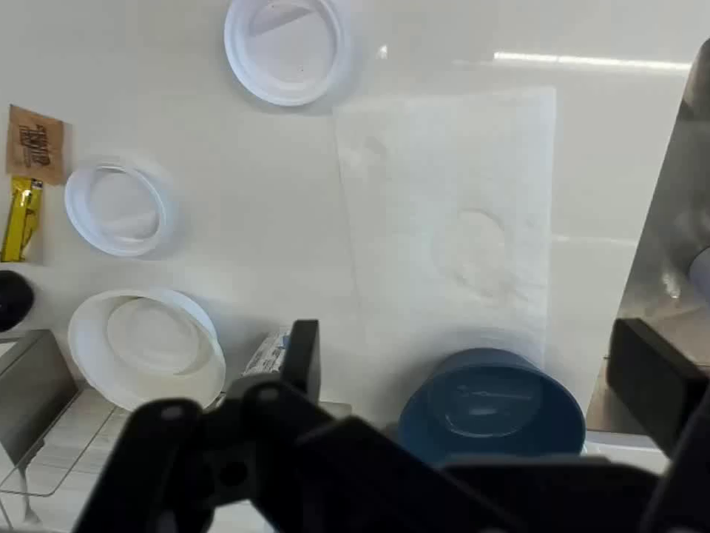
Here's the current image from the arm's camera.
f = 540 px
How wide does the brown packet seen at (35, 130) measure?
=> Somewhere near 5.2 centimetres.
